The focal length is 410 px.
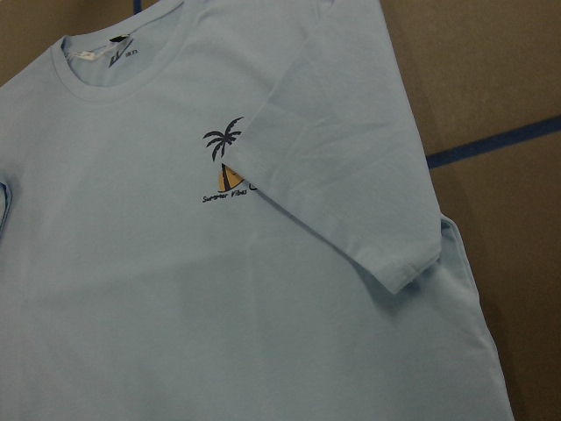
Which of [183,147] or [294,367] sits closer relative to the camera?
[294,367]

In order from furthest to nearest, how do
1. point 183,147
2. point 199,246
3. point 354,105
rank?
point 183,147, point 199,246, point 354,105

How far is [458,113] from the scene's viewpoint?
10.83 inches

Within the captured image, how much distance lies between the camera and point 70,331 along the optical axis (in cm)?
34.4

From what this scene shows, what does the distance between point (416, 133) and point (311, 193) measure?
8.3 centimetres

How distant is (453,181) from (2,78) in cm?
51.9

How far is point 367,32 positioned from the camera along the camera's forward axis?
12.16 inches

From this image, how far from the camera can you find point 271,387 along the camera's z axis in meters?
0.270

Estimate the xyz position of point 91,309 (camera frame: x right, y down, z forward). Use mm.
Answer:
(-160, 84, 342)

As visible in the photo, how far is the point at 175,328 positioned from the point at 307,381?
109mm

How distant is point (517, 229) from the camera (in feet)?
0.799

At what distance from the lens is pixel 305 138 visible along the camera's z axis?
30.6 cm

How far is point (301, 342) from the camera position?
271mm

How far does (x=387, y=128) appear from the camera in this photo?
0.929 ft

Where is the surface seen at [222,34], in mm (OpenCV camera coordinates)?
(-54, -160, 371)

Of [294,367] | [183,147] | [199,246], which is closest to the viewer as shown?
[294,367]

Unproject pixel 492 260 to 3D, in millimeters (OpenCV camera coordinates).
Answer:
(127, 31, 244)

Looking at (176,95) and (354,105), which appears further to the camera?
(176,95)

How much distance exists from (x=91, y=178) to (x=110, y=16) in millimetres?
190

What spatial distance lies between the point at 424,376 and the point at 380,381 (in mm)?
26

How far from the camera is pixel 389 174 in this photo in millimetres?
274

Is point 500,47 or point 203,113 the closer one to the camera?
point 500,47

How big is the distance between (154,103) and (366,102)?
0.661 feet
